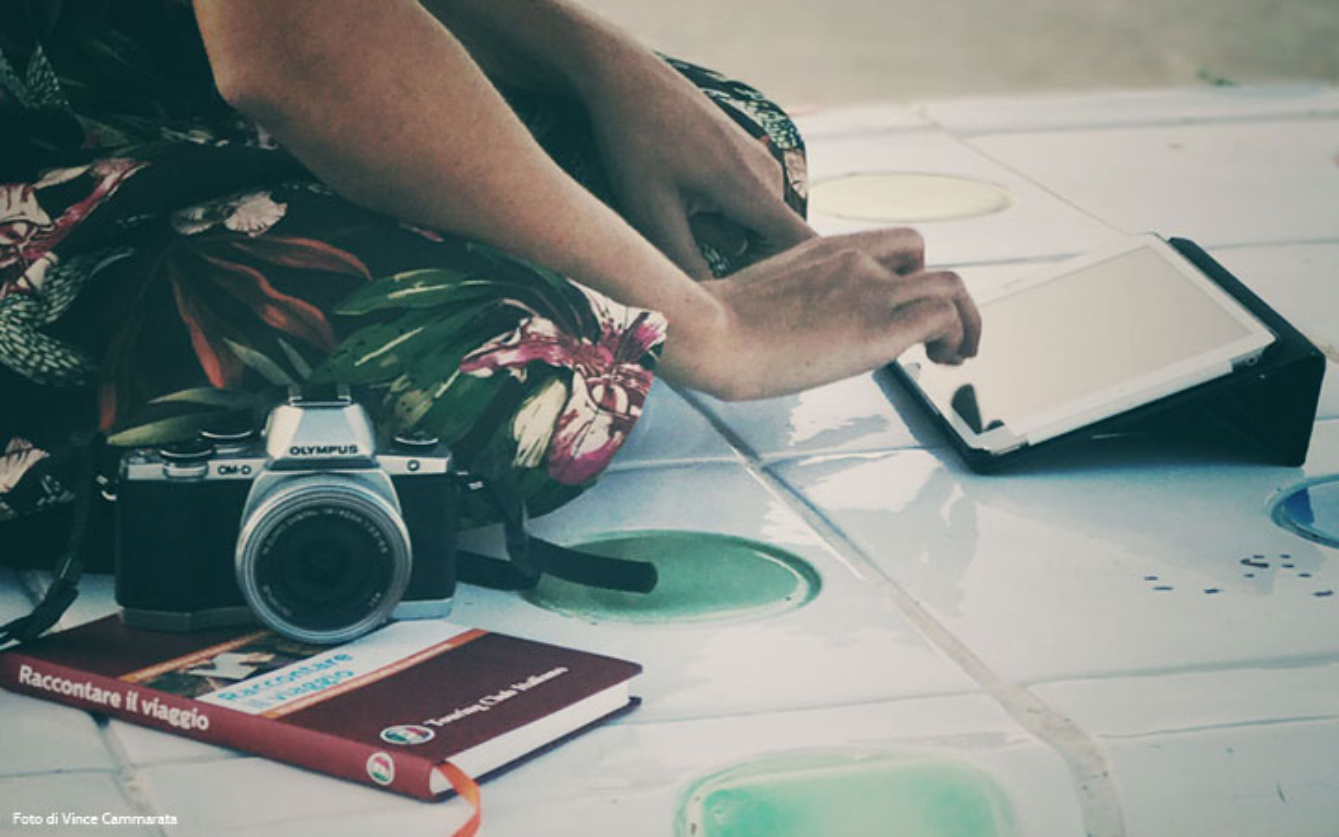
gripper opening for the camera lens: 6 centimeters
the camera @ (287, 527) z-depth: 113 centimeters
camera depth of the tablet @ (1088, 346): 138 centimeters
